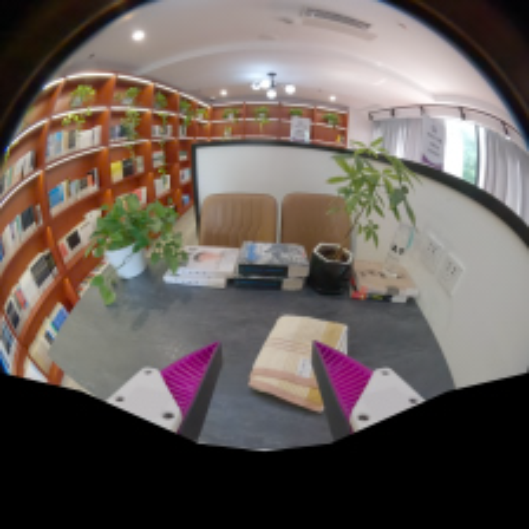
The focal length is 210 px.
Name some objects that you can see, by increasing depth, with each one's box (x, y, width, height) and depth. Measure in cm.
- beige folded towel: [248, 316, 99, 95]; 36.9 cm
- white wall socket: [420, 234, 24, 40]; 49.5 cm
- green potted plant: [85, 194, 102, 111]; 52.6 cm
- black plant pot: [307, 243, 45, 52]; 57.3 cm
- book: [236, 241, 73, 38]; 60.3 cm
- white plant pot: [104, 246, 42, 33]; 60.6 cm
- book: [352, 260, 66, 38]; 60.6 cm
- book: [234, 276, 71, 14]; 61.0 cm
- book: [163, 269, 64, 19]; 62.3 cm
- book: [177, 246, 62, 33]; 65.4 cm
- brown chair: [198, 194, 78, 54]; 108.3 cm
- brown chair: [281, 194, 69, 61]; 111.9 cm
- book: [111, 161, 12, 21]; 157.7 cm
- green potted plant: [324, 113, 16, 15]; 365.6 cm
- green potted plant: [255, 106, 14, 26]; 376.3 cm

